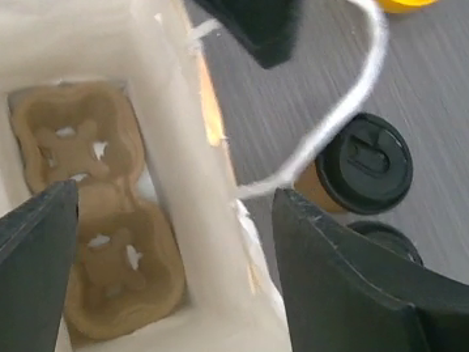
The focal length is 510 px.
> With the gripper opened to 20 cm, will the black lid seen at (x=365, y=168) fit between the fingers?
yes
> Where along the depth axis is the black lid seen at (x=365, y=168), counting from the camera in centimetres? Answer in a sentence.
From where the picture was taken, the black lid seen at (x=365, y=168) is about 42.1 cm away.
